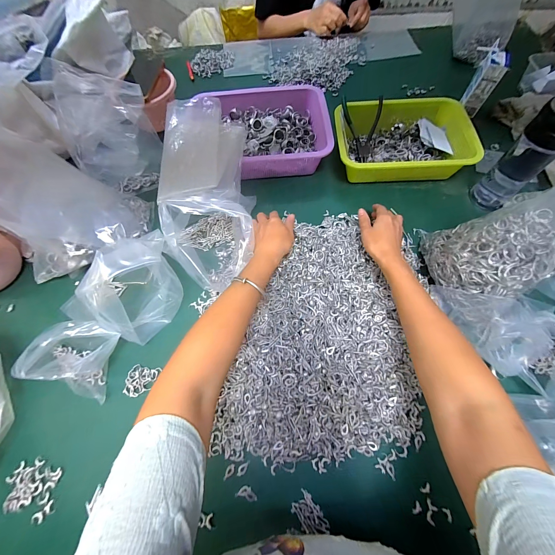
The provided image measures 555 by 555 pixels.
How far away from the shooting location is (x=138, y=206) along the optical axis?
521 millimetres

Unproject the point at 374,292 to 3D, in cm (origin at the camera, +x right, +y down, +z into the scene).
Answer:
(16.5, 2.5, 43.2)

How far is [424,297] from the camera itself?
34.1cm

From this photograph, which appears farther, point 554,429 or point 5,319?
point 5,319

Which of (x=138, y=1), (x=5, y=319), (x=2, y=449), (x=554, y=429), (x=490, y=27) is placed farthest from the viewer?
(x=138, y=1)

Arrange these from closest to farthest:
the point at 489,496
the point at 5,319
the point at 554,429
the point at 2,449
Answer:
the point at 489,496, the point at 554,429, the point at 2,449, the point at 5,319

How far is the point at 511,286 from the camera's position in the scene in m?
0.349

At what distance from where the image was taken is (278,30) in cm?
86.6

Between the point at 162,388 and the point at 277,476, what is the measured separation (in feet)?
0.712

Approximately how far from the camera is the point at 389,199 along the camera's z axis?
1.760 ft

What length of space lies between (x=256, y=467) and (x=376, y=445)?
0.553ft

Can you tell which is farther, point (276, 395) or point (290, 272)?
point (290, 272)

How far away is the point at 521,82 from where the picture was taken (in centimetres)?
66.2

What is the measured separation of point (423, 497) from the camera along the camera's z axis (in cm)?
32.3

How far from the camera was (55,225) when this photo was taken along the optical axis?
1.357 ft

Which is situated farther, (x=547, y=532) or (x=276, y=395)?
(x=276, y=395)

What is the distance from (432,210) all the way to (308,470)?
521 mm

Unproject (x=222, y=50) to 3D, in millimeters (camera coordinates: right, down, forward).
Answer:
(-169, -692, 770)

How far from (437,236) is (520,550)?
1.275 ft

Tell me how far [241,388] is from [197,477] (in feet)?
0.532

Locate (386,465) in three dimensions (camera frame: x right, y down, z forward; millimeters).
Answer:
(146, 252, 339)

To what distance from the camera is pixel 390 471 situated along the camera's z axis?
336 millimetres

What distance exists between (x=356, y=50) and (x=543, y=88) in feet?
1.594
